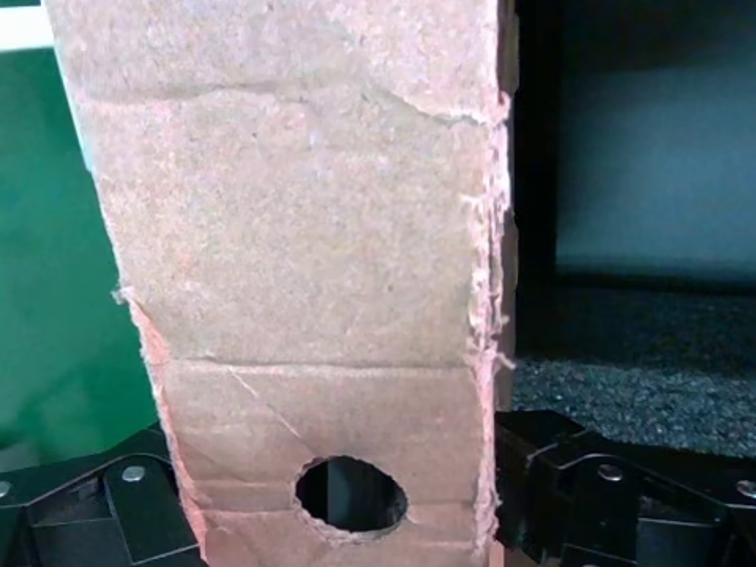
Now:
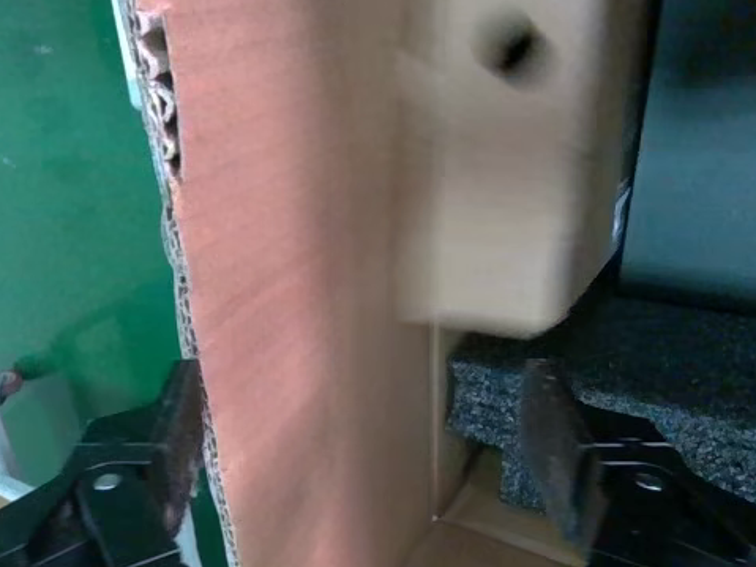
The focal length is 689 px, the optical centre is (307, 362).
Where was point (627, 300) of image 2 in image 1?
[563, 288]
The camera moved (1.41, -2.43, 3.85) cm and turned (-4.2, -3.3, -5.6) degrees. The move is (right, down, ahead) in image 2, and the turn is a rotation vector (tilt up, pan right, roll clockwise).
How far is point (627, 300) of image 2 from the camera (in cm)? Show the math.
Match in image 1: (563, 288)
Lens distortion: small
Without the rotation = (563, 288) rotated by (4.2, 3.3, 5.6) degrees = (621, 262)
Parallax in y = 262 − 300 = -38 px
Pixels from centre = 262 − 362 = -100 px
Depth = (focal length × move down − pixels from centre × move ahead) ÷ parallax = (689 × (-2.43) − (-100) × 3.85) ÷ (-38) = (-1674.27 − (-385)) ÷ (-38) = -1289.27 ÷ (-38) = 33.9 cm
